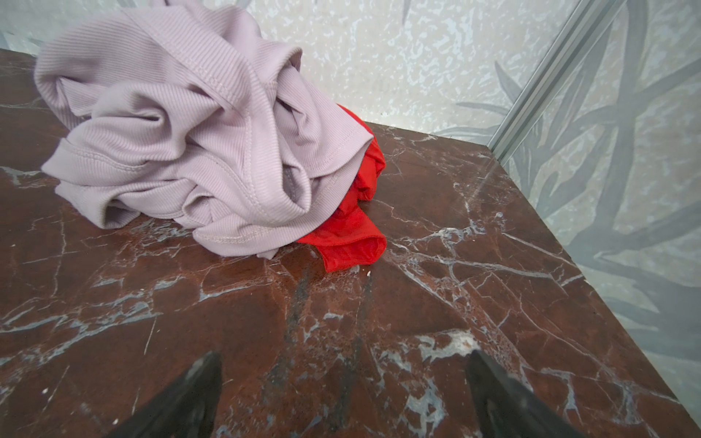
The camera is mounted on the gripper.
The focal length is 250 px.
Question: Is the lilac cloth @ (190,132) right of the gripper or left of it?
Answer: left

Question: How big a vertical shift, in the gripper's frame, aims the gripper at the lilac cloth @ (190,132)?
Answer: 6.6 cm up

Question: I need the approach-axis distance from the fingertips to the lilac cloth @ (190,132).
Answer: roughly 9.1 cm

